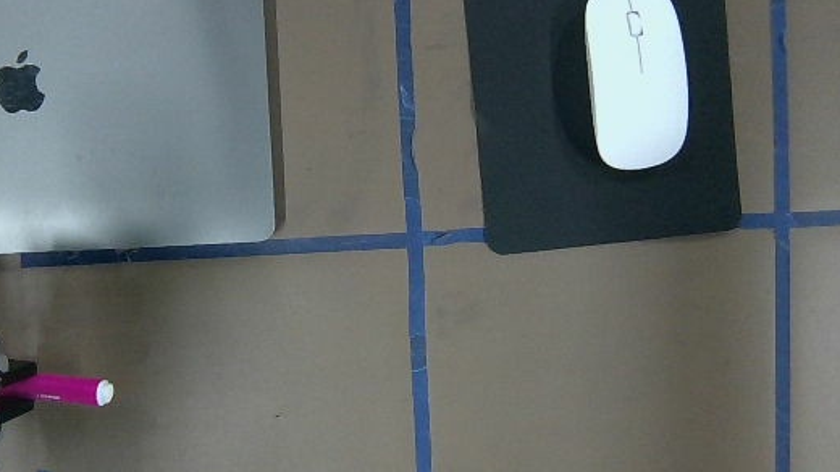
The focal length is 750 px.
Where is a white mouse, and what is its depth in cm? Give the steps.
Position in the image: (632, 26)
Opposite edges: (590, 80), (685, 71)
Apparent span = √((685 - 590)² + (80 - 71)²) = 95 px
Physical span ≈ 5.8 cm
Distance = focal length · physical span / apparent span = 750 · 5.8 / 95 = 45.8 cm
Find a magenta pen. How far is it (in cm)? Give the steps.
Position in the image: (54, 388)
Opposite edges: (11, 384), (114, 394)
Apparent span = √((114 - 11)² + (394 - 384)²) = 103 px
Physical span ≈ 5.8 cm
Distance = focal length · physical span / apparent span = 750 · 5.8 / 103 = 42.2 cm
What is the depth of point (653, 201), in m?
0.471
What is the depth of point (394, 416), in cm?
48.2
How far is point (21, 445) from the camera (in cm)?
47.6
